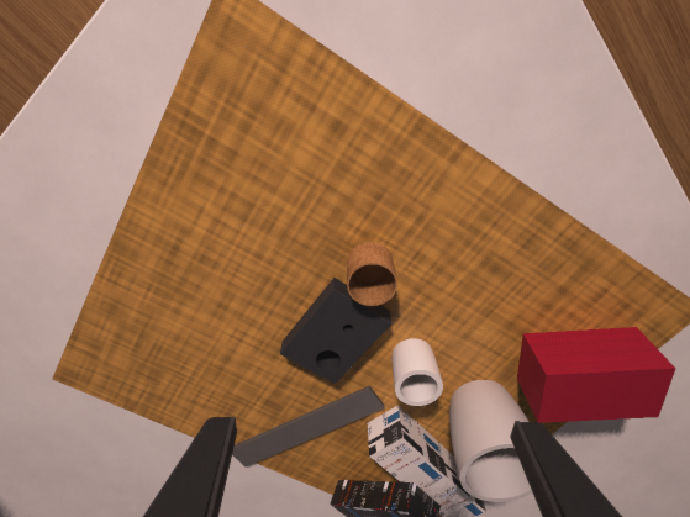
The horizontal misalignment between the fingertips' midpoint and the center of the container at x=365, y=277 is 7.3 cm.
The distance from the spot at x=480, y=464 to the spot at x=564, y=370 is 11.6 cm.
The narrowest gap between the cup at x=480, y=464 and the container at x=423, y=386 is 3.2 cm.
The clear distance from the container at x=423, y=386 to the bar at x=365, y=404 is 3.2 cm.
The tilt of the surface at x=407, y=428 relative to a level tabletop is 90 degrees.
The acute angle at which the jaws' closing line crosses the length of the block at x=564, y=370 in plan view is 7 degrees.
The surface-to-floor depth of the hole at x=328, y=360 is 1.6 cm.
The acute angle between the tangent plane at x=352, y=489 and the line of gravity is 0 degrees.
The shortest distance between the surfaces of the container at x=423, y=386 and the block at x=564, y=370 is 7.3 cm.
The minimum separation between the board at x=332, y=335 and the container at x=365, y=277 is 0.9 cm.
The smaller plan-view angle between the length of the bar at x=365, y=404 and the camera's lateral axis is 31 degrees.
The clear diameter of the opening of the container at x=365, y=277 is 3.3 cm.
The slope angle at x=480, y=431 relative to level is 89 degrees.
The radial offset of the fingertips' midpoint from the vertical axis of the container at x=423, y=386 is 17.0 cm.
